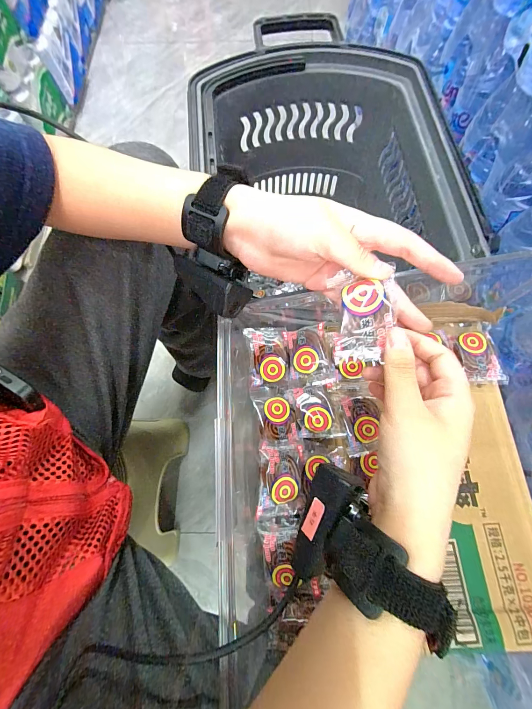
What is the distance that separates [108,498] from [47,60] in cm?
117.7

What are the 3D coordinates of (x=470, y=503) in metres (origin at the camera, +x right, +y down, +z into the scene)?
(0.188, 0.137, 0.278)

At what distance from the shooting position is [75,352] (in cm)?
32.7

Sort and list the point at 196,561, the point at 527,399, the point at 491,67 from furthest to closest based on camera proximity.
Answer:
1. the point at 196,561
2. the point at 491,67
3. the point at 527,399

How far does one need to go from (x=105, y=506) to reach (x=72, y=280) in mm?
241

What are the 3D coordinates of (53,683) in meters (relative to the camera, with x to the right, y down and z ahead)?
(-0.163, 0.252, 0.232)

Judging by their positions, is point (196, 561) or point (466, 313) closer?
point (466, 313)

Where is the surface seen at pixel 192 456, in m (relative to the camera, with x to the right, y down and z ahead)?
(-0.165, 0.228, 0.681)

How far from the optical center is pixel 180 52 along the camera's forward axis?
1084mm

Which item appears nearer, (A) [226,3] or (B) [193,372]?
(B) [193,372]

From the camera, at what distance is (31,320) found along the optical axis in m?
0.32

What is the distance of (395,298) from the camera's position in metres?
0.20

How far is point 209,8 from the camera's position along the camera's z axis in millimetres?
1176

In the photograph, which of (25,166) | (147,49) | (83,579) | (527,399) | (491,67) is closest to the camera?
(25,166)

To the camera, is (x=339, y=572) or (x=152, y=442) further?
(x=152, y=442)

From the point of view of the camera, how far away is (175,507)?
0.65 meters

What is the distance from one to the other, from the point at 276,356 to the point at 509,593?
283 millimetres

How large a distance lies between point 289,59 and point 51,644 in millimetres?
804

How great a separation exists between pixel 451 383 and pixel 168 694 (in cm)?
28.8

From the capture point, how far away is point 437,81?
1.740 ft

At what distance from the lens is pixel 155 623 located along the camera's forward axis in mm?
256

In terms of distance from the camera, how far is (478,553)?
26.6 centimetres

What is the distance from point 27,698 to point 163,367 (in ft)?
1.82
